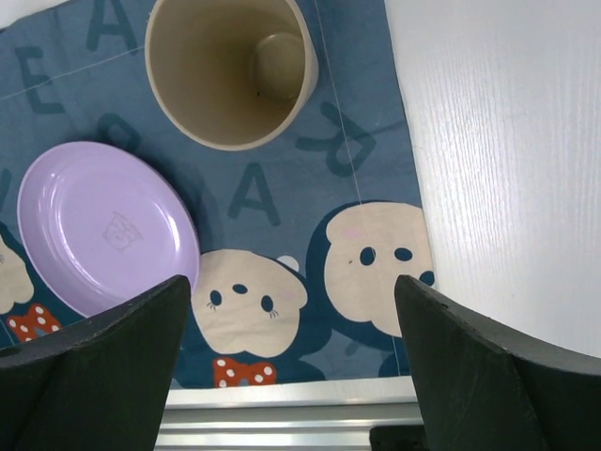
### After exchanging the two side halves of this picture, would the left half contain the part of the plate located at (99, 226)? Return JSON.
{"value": "no"}

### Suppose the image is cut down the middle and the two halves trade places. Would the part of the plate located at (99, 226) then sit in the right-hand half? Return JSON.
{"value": "yes"}

